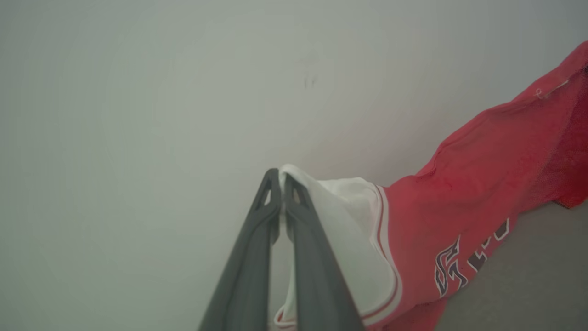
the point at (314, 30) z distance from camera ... 311 mm
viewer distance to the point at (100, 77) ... 282 mm
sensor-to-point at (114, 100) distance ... 292 mm
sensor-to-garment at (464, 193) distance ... 241 mm
